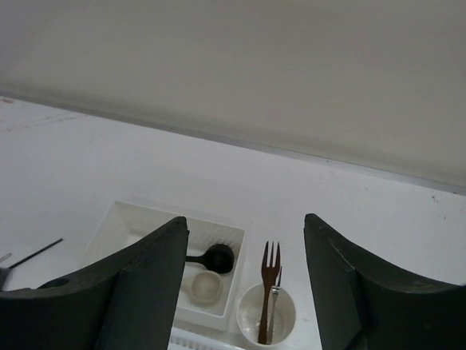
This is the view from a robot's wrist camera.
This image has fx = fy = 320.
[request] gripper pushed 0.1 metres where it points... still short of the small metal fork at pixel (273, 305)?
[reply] no
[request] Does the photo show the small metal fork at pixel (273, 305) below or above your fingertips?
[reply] below
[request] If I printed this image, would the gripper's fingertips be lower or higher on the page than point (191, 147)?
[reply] lower
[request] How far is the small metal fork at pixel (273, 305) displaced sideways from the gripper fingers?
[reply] 0.027 metres right
